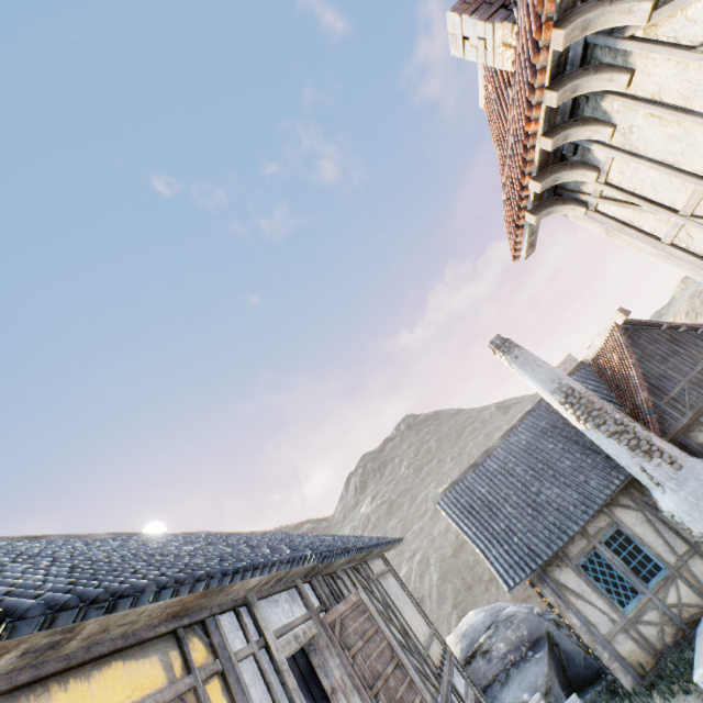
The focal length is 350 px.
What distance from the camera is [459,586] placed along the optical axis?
3844cm

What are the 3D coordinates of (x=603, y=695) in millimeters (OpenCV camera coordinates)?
(6130, 8373, 8547)

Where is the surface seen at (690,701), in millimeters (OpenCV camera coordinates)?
(6718, 6936, 6969)

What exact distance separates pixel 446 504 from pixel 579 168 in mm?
11162

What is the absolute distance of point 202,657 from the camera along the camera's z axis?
125 inches

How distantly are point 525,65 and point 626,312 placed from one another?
9242 mm

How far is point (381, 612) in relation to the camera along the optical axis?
738cm

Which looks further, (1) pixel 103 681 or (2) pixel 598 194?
(2) pixel 598 194

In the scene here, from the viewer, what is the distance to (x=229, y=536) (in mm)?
8953

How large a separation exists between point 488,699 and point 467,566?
35804mm

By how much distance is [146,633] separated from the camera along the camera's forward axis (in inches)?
112

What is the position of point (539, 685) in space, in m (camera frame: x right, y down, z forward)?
(5.01, 8.90, 9.35)

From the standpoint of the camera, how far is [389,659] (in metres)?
5.30

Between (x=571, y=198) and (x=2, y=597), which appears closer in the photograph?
(x=2, y=597)

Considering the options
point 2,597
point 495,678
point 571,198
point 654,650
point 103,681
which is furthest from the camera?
point 495,678

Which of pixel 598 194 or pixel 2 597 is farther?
pixel 598 194

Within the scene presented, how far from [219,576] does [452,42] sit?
23.3 feet

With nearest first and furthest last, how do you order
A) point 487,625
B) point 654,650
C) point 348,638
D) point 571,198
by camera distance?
point 571,198 → point 348,638 → point 654,650 → point 487,625

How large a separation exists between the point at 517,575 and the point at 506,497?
7.71 ft

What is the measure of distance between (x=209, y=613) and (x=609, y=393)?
12.9m

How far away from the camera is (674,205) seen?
3.60m

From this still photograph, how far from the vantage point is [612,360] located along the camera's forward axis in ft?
36.6

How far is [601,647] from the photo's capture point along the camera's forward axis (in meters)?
8.52
